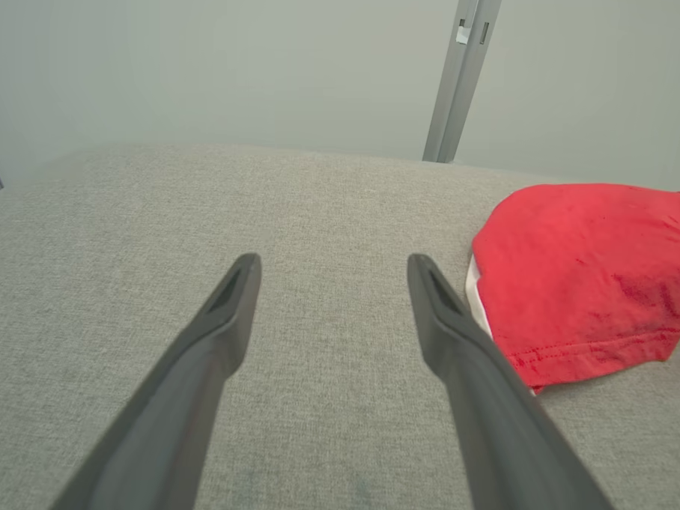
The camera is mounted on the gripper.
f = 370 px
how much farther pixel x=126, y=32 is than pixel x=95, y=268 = 14.9in.
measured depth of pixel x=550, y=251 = 9.4in.
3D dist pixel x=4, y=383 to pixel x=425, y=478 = 8.3in.
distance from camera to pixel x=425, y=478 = 6.5in.
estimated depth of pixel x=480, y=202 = 14.0in.
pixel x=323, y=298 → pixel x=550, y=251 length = 5.8in.
